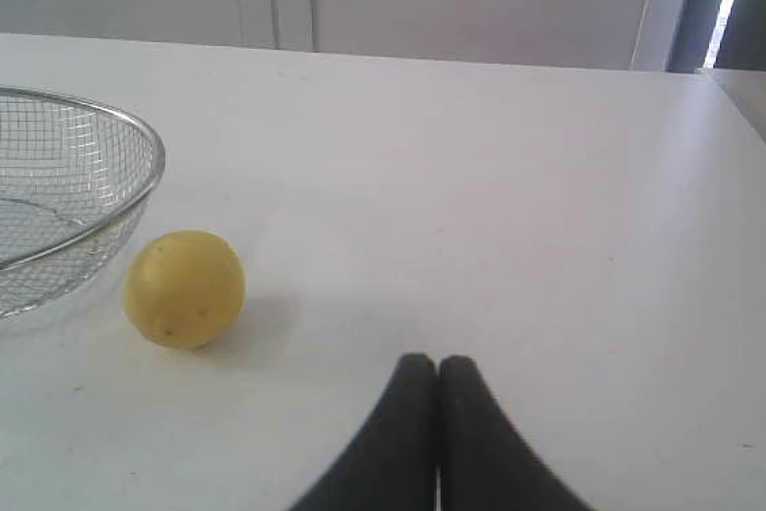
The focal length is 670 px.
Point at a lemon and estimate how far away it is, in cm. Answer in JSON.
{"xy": [185, 288], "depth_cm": 32.0}
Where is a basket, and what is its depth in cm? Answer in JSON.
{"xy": [137, 197], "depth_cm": 38.0}
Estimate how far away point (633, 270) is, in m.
0.438
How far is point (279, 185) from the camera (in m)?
0.503
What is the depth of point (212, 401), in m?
0.330
